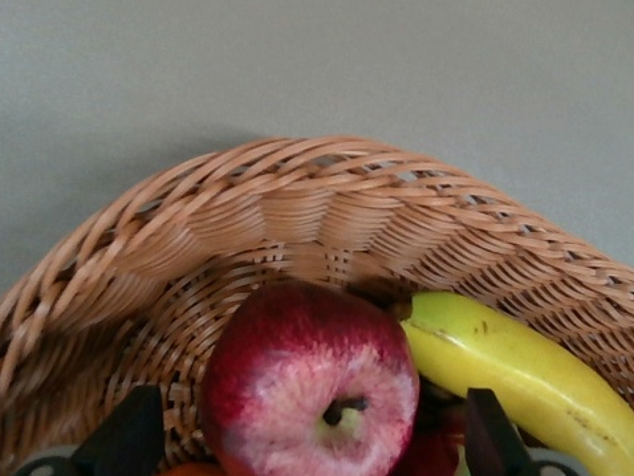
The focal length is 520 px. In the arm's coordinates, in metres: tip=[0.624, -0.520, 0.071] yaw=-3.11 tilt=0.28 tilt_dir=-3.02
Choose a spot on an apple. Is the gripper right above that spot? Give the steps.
Apple: at (308, 399)
Spot straight below the gripper: (314, 417)
Error right in the picture: about -0.004 m
Error up in the picture: about 0.010 m
Picture right, in the arm's axes = (cos(yaw), sin(yaw)) = (cos(-3.11), sin(-3.11)) = (-1.000, -0.032)
Picture up, in the arm's axes = (-sin(yaw), cos(yaw)) = (0.032, -1.000)
Move = error right * picture right + error up * picture up = -0.004 * (-1.000, -0.032) + 0.010 * (0.032, -1.000) = (0.004, -0.010) m
Goal = tip + move = (0.624, -0.520) + (0.004, -0.010) = (0.628, -0.530) m
Distance to move = sqrt(0.004^2 + (-0.010)^2) = 0.011 m
Lined up (within 0.02 m)? 0.011 < 0.02, so yes
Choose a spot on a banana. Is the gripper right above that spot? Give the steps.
Banana: at (467, 346)
Spot straight below the gripper: (314, 417)
Error right in the picture: about 0.061 m
Error up in the picture: about 0.013 m
Picture right, in the arm's axes = (cos(yaw), sin(yaw)) = (cos(-3.11), sin(-3.11)) = (-1.000, -0.032)
Picture up, in the arm's axes = (-sin(yaw), cos(yaw)) = (0.032, -1.000)
Move = error right * picture right + error up * picture up = 0.061 * (-1.000, -0.032) + 0.013 * (0.032, -1.000) = (-0.061, -0.015) m
Goal = tip + move = (0.624, -0.520) + (-0.061, -0.015) = (0.563, -0.535) m
Distance to move = sqrt((-0.061)^2 + (-0.015)^2) = 0.063 m
Lined up (within 0.02 m)? 0.063 >= 0.02, so no
